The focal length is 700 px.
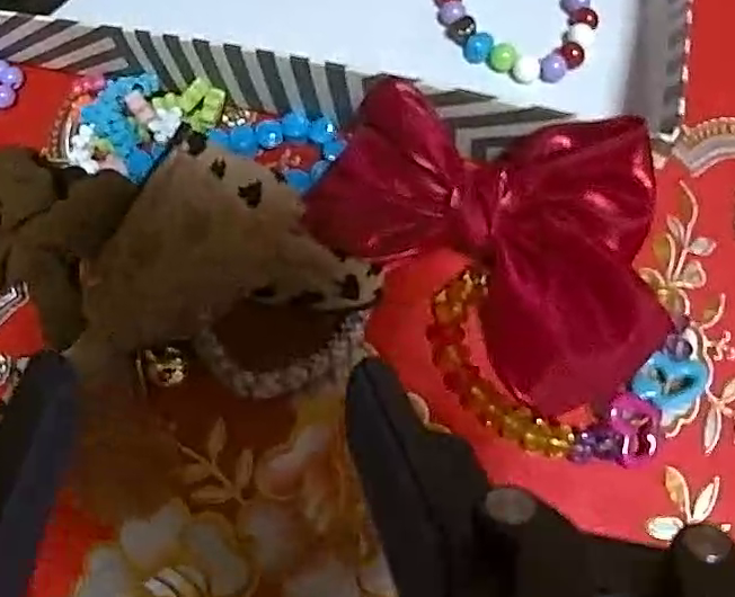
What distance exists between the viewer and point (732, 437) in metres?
0.179

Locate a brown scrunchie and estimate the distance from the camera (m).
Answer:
(145, 258), 0.152 m

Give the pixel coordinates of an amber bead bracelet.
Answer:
(506, 404)

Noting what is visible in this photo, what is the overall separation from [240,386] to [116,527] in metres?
0.055

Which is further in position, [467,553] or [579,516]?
[579,516]

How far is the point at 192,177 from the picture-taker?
0.148 m

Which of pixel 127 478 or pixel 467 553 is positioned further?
pixel 127 478

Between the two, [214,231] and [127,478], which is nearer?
[214,231]

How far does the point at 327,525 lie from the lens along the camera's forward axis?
0.586ft

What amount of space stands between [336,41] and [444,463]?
190 millimetres

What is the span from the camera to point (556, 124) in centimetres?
18.0

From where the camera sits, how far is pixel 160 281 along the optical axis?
6.07 inches

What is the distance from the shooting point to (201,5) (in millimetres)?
251

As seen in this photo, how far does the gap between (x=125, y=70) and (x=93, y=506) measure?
15.1 centimetres

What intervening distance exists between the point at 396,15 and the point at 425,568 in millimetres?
214

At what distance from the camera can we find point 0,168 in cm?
18.2

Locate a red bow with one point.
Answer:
(517, 213)

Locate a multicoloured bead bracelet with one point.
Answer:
(517,10)

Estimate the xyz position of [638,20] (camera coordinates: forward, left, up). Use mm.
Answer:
(232, -107, 98)

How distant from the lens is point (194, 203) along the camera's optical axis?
0.150 metres

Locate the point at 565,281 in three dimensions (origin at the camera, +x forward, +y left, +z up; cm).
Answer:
(18.0, -5.3, 0.3)
